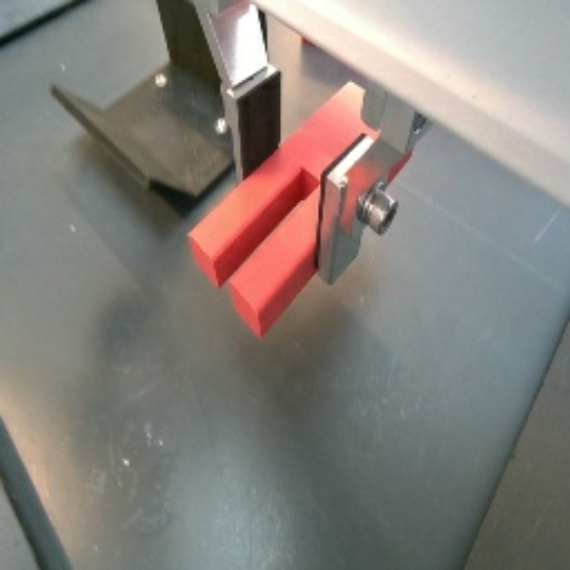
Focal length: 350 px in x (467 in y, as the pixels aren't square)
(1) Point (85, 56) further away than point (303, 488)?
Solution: Yes.
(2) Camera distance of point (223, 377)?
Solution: 18.3 centimeters.
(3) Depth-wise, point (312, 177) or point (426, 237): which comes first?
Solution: Point (312, 177).
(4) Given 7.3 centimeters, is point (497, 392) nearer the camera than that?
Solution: No.
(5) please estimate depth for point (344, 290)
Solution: 20.3 centimeters.
